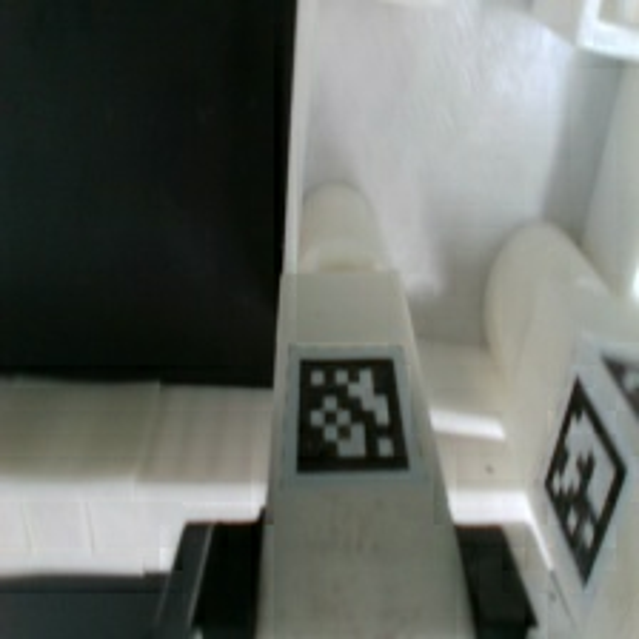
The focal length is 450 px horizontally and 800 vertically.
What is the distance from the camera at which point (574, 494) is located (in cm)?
11.4

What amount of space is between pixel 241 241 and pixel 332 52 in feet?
0.146

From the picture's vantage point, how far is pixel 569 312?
0.124 m

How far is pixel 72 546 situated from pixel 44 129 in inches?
2.82

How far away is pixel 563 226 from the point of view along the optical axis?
0.503ft

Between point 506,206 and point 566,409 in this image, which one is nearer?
point 566,409

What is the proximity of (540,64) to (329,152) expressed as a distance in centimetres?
6.6

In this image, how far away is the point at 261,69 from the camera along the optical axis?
134 millimetres

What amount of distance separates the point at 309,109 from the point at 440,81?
1.59 inches

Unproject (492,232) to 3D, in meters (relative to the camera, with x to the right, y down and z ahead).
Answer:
(0.057, -0.016, 0.152)

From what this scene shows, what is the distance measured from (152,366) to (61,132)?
50 mm

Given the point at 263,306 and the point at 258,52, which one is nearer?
the point at 258,52

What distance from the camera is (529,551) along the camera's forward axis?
0.076m

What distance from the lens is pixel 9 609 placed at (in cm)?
18.5

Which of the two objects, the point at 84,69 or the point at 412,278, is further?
the point at 412,278

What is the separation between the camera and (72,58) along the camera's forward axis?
0.130 m

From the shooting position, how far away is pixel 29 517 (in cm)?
13.6

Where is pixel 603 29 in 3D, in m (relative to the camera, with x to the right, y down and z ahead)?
(0.071, -0.041, 0.114)

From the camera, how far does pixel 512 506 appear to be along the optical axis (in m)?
0.148

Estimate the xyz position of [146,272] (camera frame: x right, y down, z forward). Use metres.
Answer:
(-0.058, -0.008, 0.149)

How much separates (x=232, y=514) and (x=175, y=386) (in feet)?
0.121
